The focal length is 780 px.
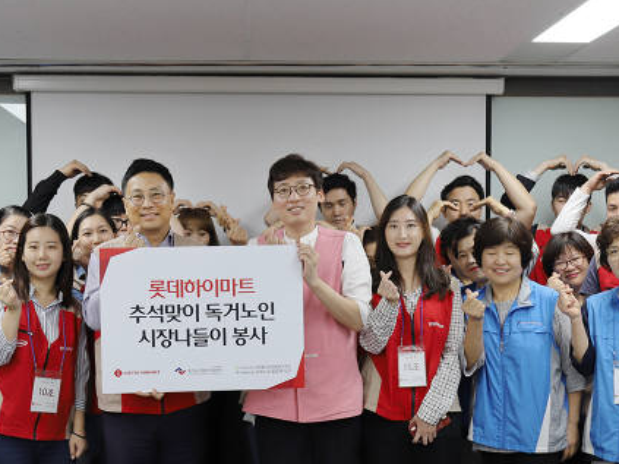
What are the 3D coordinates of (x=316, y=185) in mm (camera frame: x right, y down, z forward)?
(24, -165, 2778)

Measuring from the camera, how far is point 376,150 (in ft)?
17.2

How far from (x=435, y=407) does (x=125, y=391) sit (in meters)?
1.08

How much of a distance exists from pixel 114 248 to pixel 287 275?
1.95 feet

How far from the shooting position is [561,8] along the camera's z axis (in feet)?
12.5

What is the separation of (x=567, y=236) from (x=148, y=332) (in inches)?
75.7

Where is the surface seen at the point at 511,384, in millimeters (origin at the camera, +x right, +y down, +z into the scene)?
(713, 542, 2816)

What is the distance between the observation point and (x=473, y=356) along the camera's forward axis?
2.85 meters

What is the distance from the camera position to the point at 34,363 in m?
2.64

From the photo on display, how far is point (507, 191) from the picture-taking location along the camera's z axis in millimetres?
4857

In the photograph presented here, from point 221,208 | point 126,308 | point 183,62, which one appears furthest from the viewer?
point 183,62

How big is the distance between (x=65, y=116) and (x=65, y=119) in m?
0.02

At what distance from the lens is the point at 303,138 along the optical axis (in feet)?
16.9

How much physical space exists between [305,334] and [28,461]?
1.07 meters

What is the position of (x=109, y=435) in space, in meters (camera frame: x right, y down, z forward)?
(-0.70, 0.72, 2.65)

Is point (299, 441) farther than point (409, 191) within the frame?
No

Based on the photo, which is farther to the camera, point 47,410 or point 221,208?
point 221,208

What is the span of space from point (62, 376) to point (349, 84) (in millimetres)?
3078

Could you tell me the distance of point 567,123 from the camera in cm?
546

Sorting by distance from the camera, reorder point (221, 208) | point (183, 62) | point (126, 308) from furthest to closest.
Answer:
point (183, 62) > point (221, 208) > point (126, 308)

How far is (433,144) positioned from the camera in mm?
5298

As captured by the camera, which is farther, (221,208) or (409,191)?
(409,191)

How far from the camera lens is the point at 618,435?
9.15ft
